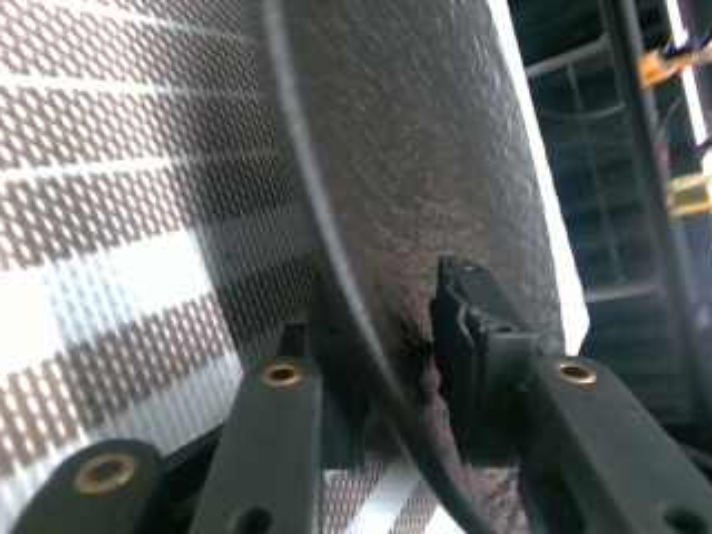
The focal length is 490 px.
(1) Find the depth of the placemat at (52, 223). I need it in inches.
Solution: about 2.6 in
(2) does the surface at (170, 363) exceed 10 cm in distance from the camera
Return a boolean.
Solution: false
